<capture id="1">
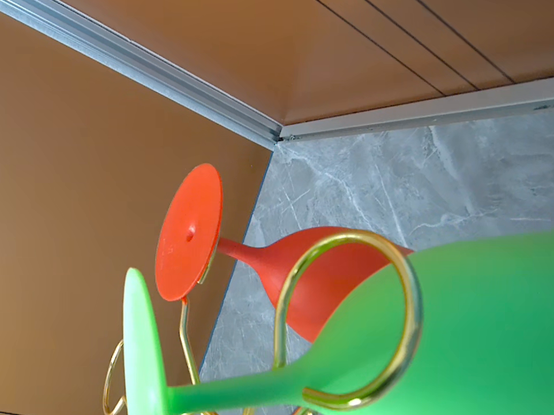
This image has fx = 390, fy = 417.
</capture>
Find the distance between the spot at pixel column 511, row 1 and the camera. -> about 38.8 cm
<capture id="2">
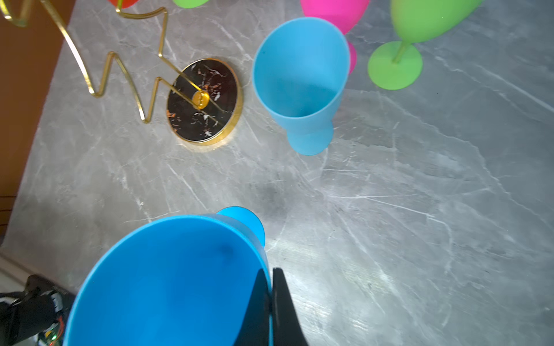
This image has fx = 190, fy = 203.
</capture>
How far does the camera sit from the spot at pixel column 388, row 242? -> about 27.2 cm
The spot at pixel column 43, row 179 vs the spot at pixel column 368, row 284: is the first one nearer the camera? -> no
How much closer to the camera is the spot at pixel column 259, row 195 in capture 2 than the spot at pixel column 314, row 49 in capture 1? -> 19.3 cm
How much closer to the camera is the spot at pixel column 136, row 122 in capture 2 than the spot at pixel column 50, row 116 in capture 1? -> 15.8 cm
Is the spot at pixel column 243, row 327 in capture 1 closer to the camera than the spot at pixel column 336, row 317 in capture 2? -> no
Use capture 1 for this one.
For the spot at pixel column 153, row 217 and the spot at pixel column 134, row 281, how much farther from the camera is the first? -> about 58.2 cm
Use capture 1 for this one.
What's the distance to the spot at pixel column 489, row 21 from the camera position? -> about 41.5 cm
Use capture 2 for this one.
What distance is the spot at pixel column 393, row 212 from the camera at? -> about 27.5 cm
